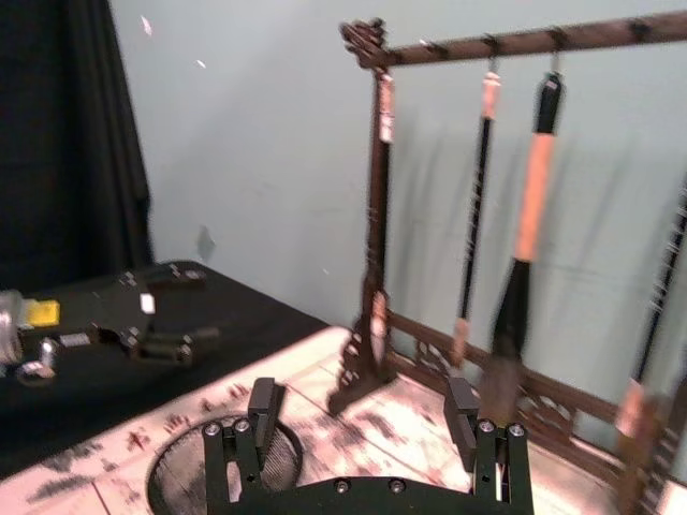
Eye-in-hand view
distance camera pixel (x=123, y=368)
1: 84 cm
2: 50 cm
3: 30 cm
2: 50 cm
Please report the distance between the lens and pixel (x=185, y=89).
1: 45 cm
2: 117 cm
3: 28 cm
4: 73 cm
4: 73 cm
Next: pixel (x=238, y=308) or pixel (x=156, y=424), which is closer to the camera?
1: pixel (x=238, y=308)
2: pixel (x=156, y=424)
2: pixel (x=156, y=424)
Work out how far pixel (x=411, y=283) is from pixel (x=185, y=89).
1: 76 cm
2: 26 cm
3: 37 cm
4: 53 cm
4: 53 cm
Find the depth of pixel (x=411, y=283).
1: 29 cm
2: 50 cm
2: 50 cm
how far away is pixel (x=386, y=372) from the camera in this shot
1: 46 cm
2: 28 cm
1: 46 cm
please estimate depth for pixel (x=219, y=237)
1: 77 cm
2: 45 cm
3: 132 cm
1: 77 cm
